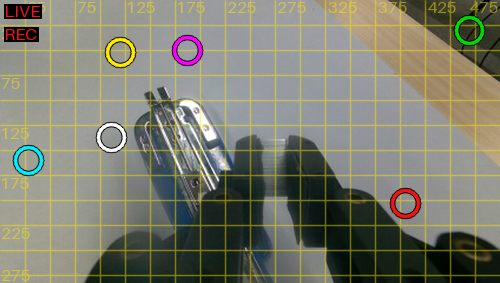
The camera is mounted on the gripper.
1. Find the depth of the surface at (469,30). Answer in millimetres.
1201 millimetres
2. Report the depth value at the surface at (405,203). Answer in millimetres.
178 millimetres
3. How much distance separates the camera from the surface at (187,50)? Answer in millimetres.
248 millimetres
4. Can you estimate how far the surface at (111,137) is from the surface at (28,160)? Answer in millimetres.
63 millimetres
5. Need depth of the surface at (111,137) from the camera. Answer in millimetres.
204 millimetres
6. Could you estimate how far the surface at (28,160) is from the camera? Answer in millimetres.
196 millimetres
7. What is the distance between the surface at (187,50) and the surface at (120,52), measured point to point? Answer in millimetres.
64 millimetres
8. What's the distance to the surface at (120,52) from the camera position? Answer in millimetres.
247 millimetres
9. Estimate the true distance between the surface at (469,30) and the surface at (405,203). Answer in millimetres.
1494 millimetres
